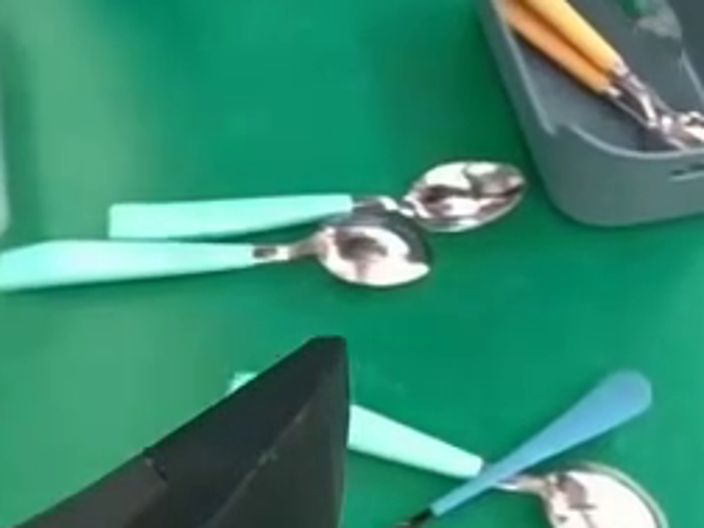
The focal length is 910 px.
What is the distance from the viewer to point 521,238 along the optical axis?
1.451 ft

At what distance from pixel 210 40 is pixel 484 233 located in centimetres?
18.5

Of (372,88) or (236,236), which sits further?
(372,88)

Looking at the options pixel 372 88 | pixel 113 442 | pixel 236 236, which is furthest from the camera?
pixel 372 88

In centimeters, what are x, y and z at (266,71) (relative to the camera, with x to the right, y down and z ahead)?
(-4.4, -10.3, 48.9)

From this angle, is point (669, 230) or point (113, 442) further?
point (669, 230)

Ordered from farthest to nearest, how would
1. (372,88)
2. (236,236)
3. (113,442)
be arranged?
(372,88)
(236,236)
(113,442)

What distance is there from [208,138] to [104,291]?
95 millimetres

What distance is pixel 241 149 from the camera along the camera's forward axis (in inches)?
18.19

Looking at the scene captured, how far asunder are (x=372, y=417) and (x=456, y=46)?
0.752 ft

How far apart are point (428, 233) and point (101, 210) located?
153 millimetres

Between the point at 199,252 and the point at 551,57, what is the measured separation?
22.2 centimetres

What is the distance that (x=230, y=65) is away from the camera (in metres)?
0.490

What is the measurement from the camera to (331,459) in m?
0.097

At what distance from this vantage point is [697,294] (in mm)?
429

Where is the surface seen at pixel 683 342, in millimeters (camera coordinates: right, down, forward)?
(157, 37, 416)

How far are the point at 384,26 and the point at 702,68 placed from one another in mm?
182

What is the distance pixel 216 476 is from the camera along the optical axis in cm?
7.2

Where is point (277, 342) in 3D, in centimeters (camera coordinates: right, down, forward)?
(-3.1, 3.4, 41.0)

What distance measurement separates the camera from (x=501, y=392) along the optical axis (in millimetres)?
400

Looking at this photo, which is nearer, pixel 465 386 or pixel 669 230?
pixel 465 386

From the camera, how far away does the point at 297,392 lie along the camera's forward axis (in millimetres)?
89

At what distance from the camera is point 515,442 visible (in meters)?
0.389
